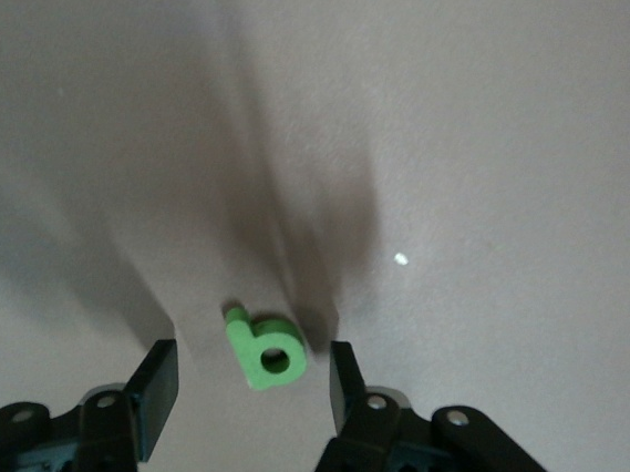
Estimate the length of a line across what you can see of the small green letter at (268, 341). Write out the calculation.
True size ≈ 2.3 cm
Endpoints: (237, 356), (297, 329)
Size in the image = sqrt((297 - 237)^2 + (356 - 329)^2) = 66 px
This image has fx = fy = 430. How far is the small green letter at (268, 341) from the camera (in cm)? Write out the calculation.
Distance from the camera = focal length * true size / size in the image = 430 * 2.3 / 66 = 15.0 cm
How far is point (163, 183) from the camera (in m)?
0.135
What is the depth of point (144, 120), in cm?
12.8
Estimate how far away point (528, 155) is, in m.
0.136
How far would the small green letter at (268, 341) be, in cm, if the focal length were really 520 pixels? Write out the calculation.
Distance from the camera = focal length * true size / size in the image = 520 * 2.3 / 66 = 18.1 cm
